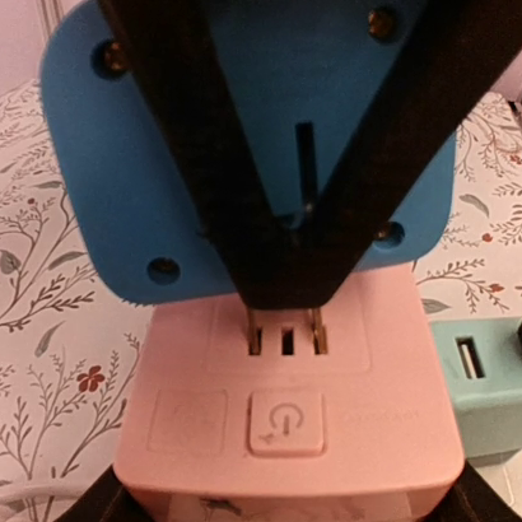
How far above or below the gripper's pointing line is the teal USB charger in the wrist camera image?
=> Should be 0.019 meters up.
Sideways move to line up with the teal USB charger, please.
=> 0.047 meters to the right, roughly.
